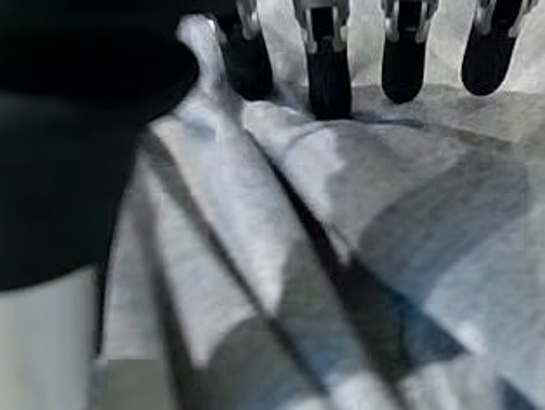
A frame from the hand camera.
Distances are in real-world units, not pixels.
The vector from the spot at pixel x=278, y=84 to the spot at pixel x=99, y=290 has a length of 12 centimetres.
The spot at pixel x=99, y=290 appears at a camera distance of 7 centimetres.
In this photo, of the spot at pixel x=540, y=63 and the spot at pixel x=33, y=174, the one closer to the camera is the spot at pixel x=33, y=174.
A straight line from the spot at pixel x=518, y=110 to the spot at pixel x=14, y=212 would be 16 centimetres long.
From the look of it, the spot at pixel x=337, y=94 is 17 centimetres from the camera.
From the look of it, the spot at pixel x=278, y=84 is 18 centimetres from the camera.
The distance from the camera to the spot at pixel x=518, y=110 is 17 centimetres.
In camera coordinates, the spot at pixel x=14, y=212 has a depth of 6 centimetres.
